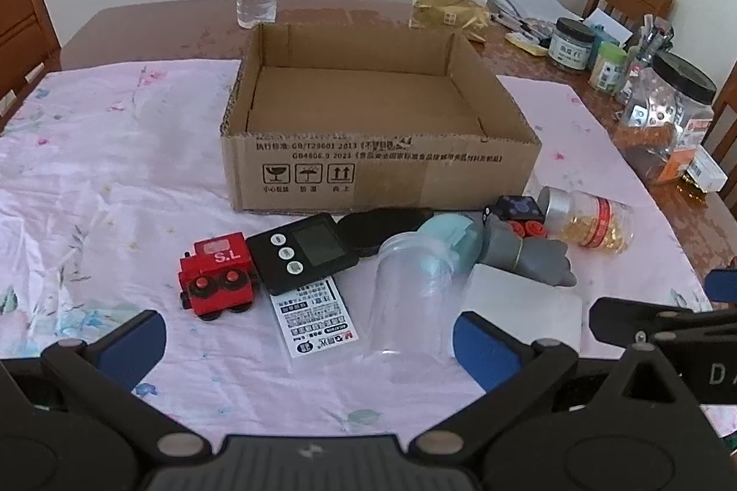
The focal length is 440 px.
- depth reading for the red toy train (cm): 28.1
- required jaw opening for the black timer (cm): 6.4
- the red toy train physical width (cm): 5.0
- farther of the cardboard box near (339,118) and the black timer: cardboard box
